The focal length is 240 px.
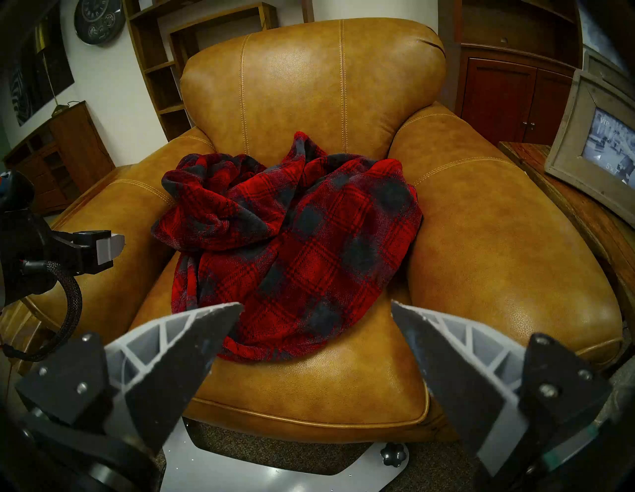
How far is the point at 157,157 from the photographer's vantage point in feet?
2.058

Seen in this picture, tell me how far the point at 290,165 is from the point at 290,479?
2.459 feet

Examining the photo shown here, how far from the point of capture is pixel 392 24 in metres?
0.559

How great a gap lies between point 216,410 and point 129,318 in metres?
0.261

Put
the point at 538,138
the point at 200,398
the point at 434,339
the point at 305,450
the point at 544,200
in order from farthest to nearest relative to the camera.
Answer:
the point at 538,138 > the point at 305,450 > the point at 200,398 > the point at 544,200 > the point at 434,339

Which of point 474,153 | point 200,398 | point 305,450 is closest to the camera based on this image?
point 200,398

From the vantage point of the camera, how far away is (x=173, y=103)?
156.4 cm

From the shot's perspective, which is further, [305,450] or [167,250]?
[305,450]

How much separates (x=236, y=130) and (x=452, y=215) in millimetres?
614

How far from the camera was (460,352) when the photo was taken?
66 millimetres

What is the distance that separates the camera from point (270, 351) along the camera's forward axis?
0.313 metres

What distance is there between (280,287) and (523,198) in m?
0.366

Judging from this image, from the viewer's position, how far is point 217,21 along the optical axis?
46.01 inches

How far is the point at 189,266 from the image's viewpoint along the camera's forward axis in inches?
16.76

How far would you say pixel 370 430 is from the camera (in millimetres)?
295

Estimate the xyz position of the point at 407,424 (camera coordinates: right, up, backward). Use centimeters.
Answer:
(12.5, -24.5, -28.6)

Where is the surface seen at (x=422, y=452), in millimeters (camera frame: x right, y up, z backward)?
(293, -570, -544)

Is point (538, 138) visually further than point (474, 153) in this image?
Yes

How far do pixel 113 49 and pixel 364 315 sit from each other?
2.419 meters

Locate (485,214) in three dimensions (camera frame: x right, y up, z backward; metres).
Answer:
(0.228, 0.035, -0.300)

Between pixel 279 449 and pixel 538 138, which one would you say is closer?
pixel 279 449

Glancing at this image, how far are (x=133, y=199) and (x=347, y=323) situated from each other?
1.716 ft

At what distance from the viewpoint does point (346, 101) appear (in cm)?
59.6
